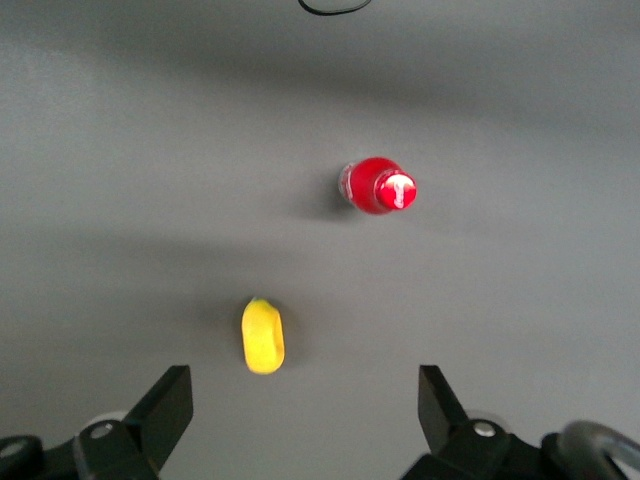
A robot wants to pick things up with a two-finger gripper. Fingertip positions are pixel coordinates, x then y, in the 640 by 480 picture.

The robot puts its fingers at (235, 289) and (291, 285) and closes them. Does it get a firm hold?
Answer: No

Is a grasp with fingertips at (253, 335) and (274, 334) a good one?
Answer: No

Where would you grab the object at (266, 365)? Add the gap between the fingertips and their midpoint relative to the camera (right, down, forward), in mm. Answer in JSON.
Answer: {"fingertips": [[236, 337], [291, 330]], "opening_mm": 64, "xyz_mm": [-70, 109, 448]}

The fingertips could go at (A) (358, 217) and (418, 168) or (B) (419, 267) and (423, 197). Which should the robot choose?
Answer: A

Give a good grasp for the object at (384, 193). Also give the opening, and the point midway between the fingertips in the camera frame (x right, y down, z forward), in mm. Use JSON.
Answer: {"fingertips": [[376, 226], [381, 153]], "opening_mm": 56, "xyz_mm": [42, -39, 299]}

